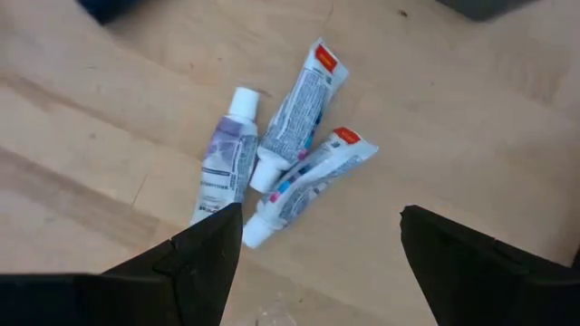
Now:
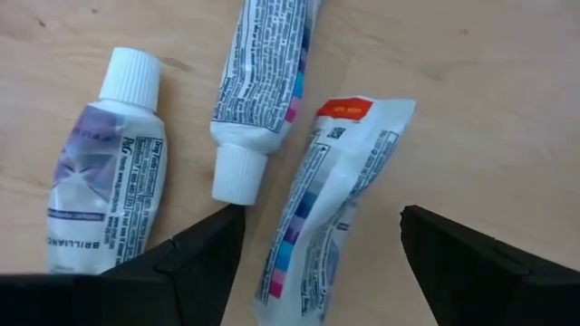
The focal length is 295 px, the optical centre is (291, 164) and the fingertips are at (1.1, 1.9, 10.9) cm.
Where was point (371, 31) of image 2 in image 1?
[374, 82]
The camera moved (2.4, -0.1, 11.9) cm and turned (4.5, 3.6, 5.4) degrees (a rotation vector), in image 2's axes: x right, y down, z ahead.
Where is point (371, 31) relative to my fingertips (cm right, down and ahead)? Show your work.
In image 1: (374, 82)
Lens distortion: small
Without the rotation = (374, 82) rotated by (-4.5, -3.6, -5.4) degrees = (346, 101)
Parallax in y = 101 − 31 = 70 px
Pixels from centre = 101 − 164 = -63 px
Depth = (focal length × move down − pixels from centre × move ahead) / parallax = (295 × (-0.1) − (-63) × 11.9) / 70 = (-29.5 − (-749.7)) / 70 = 720.2 / 70 = 10.3 cm
Right of the camera = (x − centre x) × depth / focal length = (371 − 291) × 10.3 / 295 = 2.8 cm
Down from the camera = (y − centre y) × depth / focal length = (31 − 164) × 10.3 / 295 = -4.6 cm
Offset = (right, down, depth) − fingertips = (2.8, -4.6, 10.3) − (1.1, 1.9, 10.9) = (1.7, -6.5, -0.6) cm
Is that point where the fingertips would close? no
